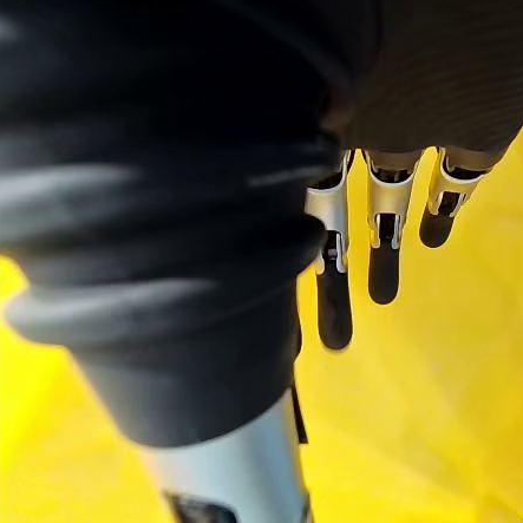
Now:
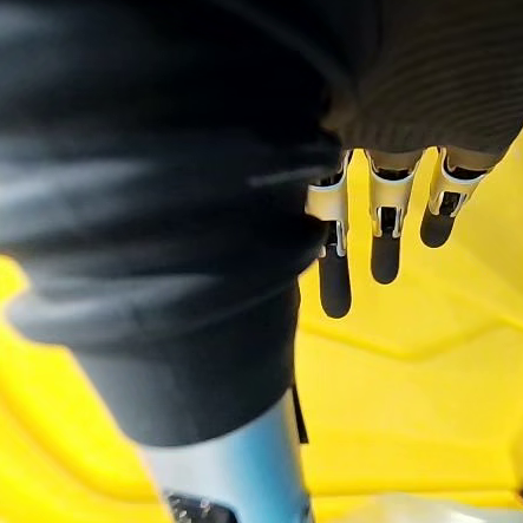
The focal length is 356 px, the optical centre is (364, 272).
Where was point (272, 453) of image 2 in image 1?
on the gripper
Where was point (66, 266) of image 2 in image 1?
on the gripper
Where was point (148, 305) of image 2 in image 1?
on the gripper
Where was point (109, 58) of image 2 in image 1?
on the gripper
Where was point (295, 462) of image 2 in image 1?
on the gripper
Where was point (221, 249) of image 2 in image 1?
on the gripper
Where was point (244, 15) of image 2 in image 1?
on the gripper
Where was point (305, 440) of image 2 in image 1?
on the gripper
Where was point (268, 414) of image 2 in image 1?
on the gripper
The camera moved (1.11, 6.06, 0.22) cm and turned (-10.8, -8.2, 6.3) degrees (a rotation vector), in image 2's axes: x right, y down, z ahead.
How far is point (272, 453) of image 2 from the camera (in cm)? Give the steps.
Match in image 1: it moves with the camera, so can't triangulate
Depth by eye ≈ 6.5 cm
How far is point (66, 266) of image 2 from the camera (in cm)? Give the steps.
Match in image 1: it moves with the camera, so can't triangulate
Depth by eye ≈ 4.9 cm
